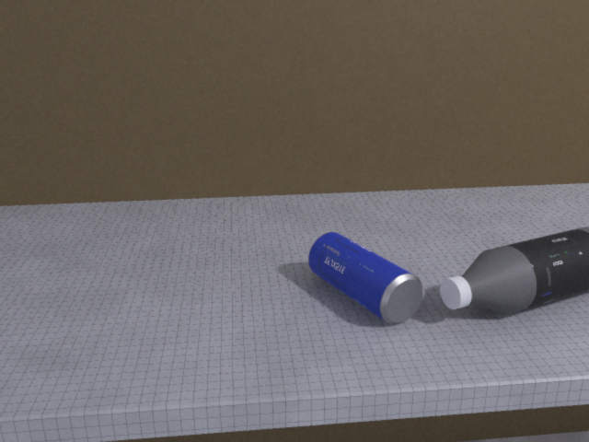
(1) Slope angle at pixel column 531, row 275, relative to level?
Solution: About 61 deg.
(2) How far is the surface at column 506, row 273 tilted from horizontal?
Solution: About 52 deg.
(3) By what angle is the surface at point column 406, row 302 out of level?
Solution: About 90 deg.
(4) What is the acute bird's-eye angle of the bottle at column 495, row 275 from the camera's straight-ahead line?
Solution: About 64 deg.
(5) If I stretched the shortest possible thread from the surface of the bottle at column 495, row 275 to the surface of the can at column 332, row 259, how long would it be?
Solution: About 1.7 cm.
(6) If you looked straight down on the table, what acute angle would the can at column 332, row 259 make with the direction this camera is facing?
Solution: About 31 deg.
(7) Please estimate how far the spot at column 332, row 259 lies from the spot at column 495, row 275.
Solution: About 16.3 cm.
